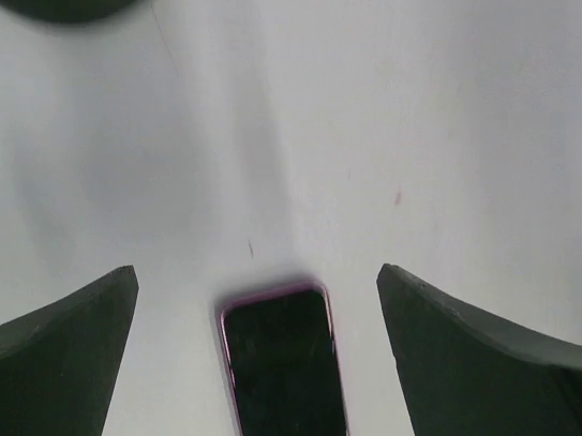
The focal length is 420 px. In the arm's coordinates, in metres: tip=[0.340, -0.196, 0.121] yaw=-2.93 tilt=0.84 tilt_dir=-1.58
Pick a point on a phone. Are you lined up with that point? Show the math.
Phone: at (277, 332)
Going straight down, the gripper lands at: (216, 235)
Offset right in the picture ≈ 0.036 m
Offset up in the picture ≈ -0.062 m
Picture right, in the arm's axes = (cos(yaw), sin(yaw)) = (cos(-2.93), sin(-2.93)) = (-0.978, -0.210)
Picture up, in the arm's axes = (-sin(yaw), cos(yaw)) = (0.210, -0.978)
Move = offset right × picture right + offset up × picture up = 0.036 × (-0.978, -0.210) + (-0.062) × (0.210, -0.978) = (-0.048, 0.053) m
Target = tip + move = (0.340, -0.196) + (-0.048, 0.053) = (0.292, -0.143) m
Length of the move = √((-0.048)² + 0.053²) = 0.072 m
Lined up (within 0.02 m)? 0.072 ≥ 0.02, so no
